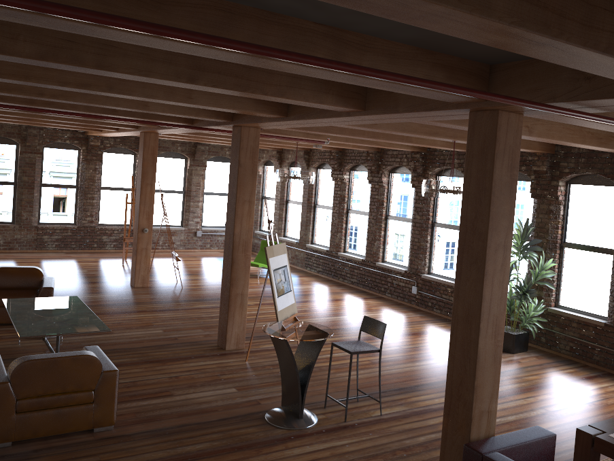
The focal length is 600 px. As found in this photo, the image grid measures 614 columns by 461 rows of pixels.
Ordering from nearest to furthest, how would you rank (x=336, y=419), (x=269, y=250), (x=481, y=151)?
(x=481, y=151)
(x=336, y=419)
(x=269, y=250)

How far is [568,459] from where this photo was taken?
575 centimetres

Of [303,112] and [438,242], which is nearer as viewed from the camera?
[303,112]

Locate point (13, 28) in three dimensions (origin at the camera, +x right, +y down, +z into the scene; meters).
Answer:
(-1.94, -1.34, 3.98)

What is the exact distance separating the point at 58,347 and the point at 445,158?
295 inches

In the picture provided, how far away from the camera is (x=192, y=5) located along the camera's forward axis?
3.10m

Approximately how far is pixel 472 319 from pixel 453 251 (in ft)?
23.2

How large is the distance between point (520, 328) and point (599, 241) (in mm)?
1780

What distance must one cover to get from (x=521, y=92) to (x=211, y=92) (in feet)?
11.0

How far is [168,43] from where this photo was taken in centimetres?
314

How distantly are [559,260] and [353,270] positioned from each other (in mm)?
5348

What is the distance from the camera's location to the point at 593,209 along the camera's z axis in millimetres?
9069

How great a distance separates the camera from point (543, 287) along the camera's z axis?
31.5 feet

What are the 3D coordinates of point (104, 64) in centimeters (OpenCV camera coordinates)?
(-145, -119, 430)

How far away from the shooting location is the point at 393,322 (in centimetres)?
1072

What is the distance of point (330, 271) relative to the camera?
1474 centimetres

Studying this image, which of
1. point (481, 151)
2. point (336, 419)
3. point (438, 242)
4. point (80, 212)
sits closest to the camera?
point (481, 151)

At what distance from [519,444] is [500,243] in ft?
4.97

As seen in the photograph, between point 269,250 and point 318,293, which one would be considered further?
point 318,293

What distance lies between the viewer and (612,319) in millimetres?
8635

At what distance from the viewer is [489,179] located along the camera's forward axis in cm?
446

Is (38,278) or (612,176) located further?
(38,278)

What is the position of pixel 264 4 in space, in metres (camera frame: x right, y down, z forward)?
(-0.23, -1.22, 3.20)
